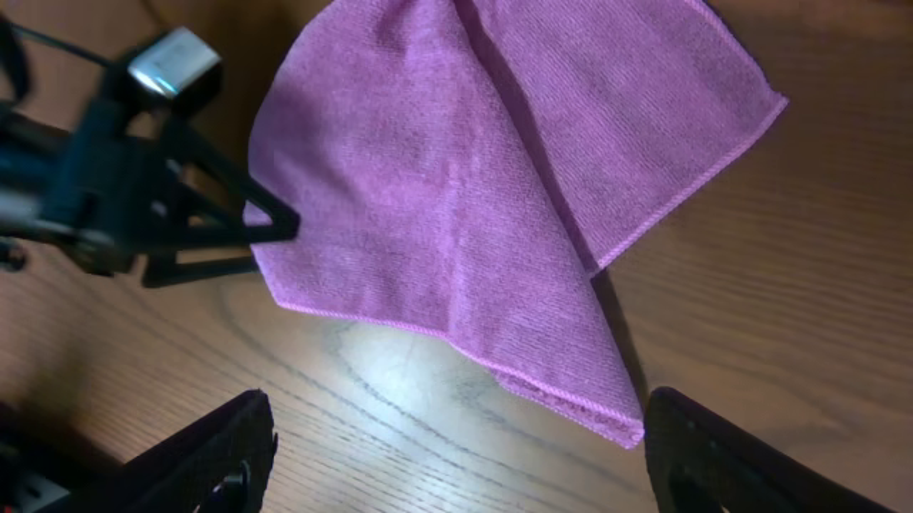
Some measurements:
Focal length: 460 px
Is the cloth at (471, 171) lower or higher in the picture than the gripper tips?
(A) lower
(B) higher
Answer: B
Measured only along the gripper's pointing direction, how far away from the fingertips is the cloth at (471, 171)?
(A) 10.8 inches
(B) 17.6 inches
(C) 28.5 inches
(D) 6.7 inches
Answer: D
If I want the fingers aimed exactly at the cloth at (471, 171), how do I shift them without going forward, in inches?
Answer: 0.4 inches right, 0.4 inches up.
